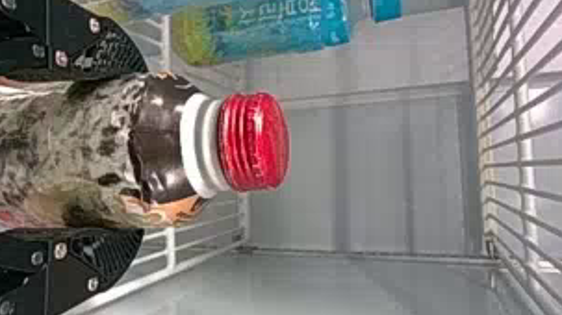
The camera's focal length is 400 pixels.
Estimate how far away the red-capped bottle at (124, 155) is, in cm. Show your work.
Physical size ≈ 5.5 cm
Edge pixels: (124, 75), (124, 226)
Size in pixels = 226 − 75 = 151 px
Distance from the camera = focal length × physical size / size in pixels = 400 × 5.5 / 151 = 14.6 cm
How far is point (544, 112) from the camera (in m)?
0.422
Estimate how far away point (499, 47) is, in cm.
39.2
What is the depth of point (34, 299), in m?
0.112
